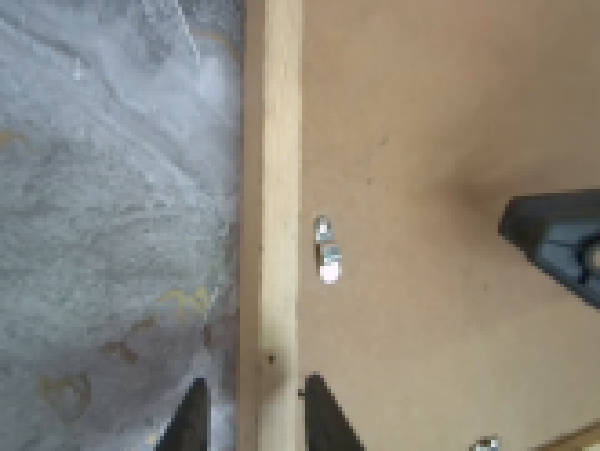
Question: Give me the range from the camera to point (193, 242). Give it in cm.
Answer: 10.9 cm

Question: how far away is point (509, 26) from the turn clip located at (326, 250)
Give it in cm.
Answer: 14.0 cm

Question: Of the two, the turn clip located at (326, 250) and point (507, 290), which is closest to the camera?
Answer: the turn clip located at (326, 250)

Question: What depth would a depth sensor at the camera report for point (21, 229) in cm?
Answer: 8.4 cm

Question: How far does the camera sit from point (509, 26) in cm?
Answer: 16.5 cm

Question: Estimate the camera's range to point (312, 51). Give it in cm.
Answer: 11.7 cm

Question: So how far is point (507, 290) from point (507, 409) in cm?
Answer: 5.8 cm

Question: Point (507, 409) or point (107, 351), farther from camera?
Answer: point (507, 409)

